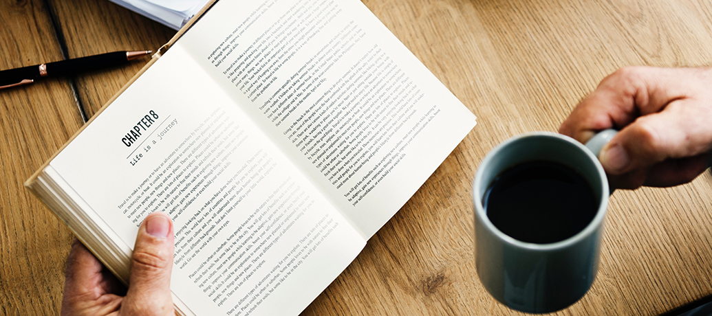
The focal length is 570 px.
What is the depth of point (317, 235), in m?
0.509
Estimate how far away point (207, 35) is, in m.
0.529
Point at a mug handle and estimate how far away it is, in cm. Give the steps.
Location: (599, 144)
Endpoints: (600, 132), (609, 194)
Apparent size = √((609 - 600)² + (194 - 132)²) = 63 px
Real size ≈ 4.3 cm
Distance from the camera = focal length × real size / apparent size = 570 × 4.3 / 63 = 38.9 cm
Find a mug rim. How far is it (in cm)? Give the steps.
Location: (534, 245)
Endpoints: (472, 187), (607, 204)
Apparent size = √((607 - 472)² + (204 - 187)²) = 136 px
Real size ≈ 7.7 cm
Distance from the camera = focal length × real size / apparent size = 570 × 7.7 / 136 = 32.3 cm
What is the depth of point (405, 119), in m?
0.537
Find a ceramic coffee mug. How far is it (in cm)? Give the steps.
Location: (531, 260)
Endpoints: (527, 311), (554, 133)
Apparent size = √((554 - 527)² + (311 - 133)²) = 180 px
Real size ≈ 11.1 cm
Distance from the camera = focal length × real size / apparent size = 570 × 11.1 / 180 = 35.1 cm
